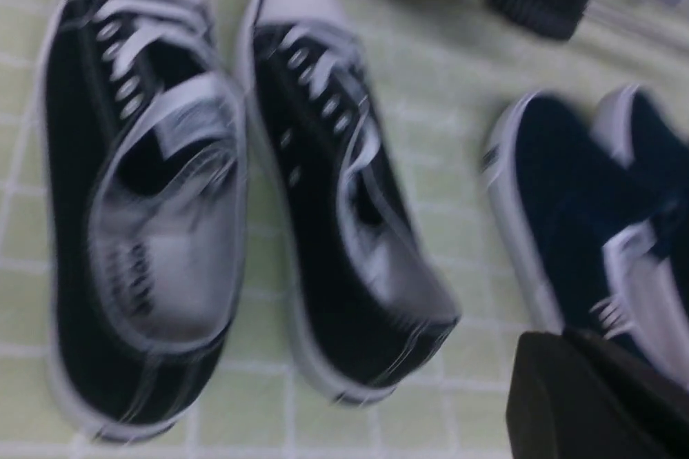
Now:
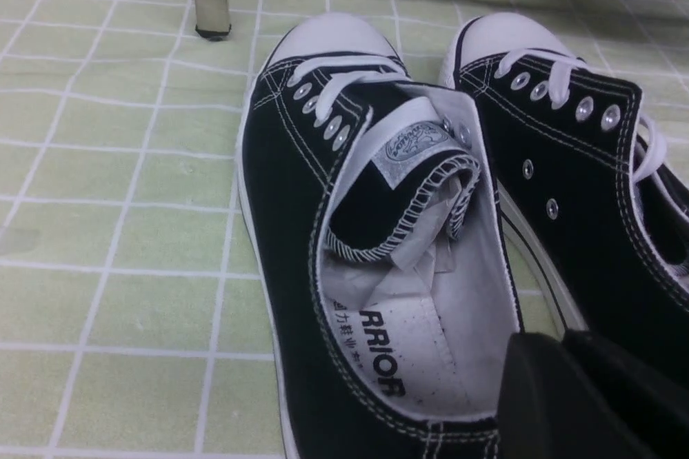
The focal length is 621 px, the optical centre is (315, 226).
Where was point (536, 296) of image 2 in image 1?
[273, 236]
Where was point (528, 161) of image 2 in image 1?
[287, 133]
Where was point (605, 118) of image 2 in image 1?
[341, 119]
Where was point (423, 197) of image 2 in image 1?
[192, 167]
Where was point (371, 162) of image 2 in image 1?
[156, 126]
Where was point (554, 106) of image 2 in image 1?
[311, 97]
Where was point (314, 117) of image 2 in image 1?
[111, 70]
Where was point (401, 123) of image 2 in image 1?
[186, 97]
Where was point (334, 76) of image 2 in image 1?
[139, 25]
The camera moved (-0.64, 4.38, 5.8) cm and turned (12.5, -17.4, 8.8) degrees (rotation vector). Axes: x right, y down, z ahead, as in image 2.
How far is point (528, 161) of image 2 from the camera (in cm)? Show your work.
Match in image 1: (287, 133)
Lens distortion: small
Without the rotation = (287, 133) rotated by (-12.5, 17.4, -8.8) degrees = (475, 260)
Disparity in y = 260 - 161 = 99 px
Pixels from centre = 260 - 226 = 34 px
Depth = (focal length * move down - pixels from centre * move ahead) / disparity = (621 * 4.38 - 34 * 5.8) / 99 = (2719.98 - 197.2) / 99 = 2522.78 / 99 = 25.5 cm
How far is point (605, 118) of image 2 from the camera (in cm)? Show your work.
Match in image 1: (341, 119)
Lens distortion: small
Without the rotation = (341, 119) rotated by (-12.5, 17.4, -8.8) degrees = (529, 236)
Disparity in y = 236 - 118 = 118 px
Pixels from centre = 236 - 226 = 10 px
Depth = (focal length * move down - pixels from centre * move ahead) / disparity = (621 * 4.38 - 10 * 5.8) / 118 = (2719.98 - 58) / 118 = 2661.98 / 118 = 22.6 cm
